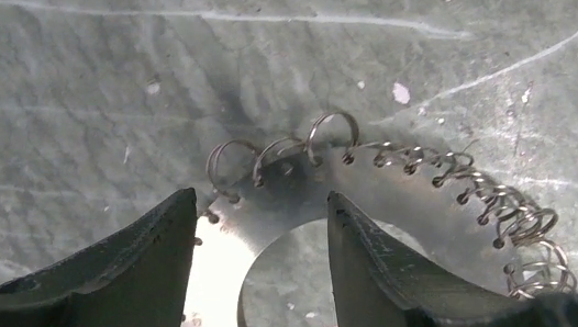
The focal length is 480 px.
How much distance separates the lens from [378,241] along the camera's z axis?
10.0 cm

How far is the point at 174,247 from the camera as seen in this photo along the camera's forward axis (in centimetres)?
11.8

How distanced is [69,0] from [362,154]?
126 mm

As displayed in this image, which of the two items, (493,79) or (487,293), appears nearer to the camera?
(487,293)

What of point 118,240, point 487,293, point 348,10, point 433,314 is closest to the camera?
point 433,314

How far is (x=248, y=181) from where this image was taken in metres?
0.186

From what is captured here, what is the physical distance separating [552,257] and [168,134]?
15.8 cm

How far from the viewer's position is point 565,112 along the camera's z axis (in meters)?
0.178

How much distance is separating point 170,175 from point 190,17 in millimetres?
62

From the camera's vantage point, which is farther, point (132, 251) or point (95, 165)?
point (95, 165)

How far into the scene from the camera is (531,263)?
7.41 inches

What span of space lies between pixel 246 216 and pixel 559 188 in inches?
4.77

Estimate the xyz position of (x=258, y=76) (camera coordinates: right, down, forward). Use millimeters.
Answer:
(-12, -33, 180)

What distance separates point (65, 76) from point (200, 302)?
0.345ft

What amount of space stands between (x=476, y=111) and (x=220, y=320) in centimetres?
13.1

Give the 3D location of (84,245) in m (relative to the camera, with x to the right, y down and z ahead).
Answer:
(-0.085, 0.034, 0.196)

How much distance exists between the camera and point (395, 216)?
18.5 centimetres

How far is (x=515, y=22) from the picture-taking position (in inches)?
6.77

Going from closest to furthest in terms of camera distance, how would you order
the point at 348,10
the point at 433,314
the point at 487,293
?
1. the point at 433,314
2. the point at 487,293
3. the point at 348,10

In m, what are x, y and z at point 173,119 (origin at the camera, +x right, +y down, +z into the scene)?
(-0.045, -0.017, 0.184)

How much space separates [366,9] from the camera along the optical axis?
6.81 inches

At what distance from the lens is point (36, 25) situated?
17.9cm

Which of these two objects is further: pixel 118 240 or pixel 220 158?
pixel 220 158
